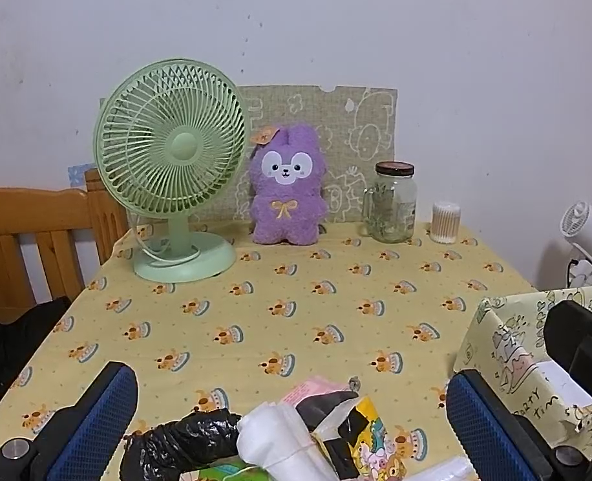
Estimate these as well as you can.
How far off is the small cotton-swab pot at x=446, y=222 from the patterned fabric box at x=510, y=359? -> 47.9 centimeters
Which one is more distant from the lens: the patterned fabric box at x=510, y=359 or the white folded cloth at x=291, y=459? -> the patterned fabric box
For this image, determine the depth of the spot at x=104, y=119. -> 43.0 centimeters
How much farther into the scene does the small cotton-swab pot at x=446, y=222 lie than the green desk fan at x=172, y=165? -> 23.4 centimeters
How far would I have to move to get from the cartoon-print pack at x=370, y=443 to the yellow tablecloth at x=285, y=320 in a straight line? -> 25.6 centimeters
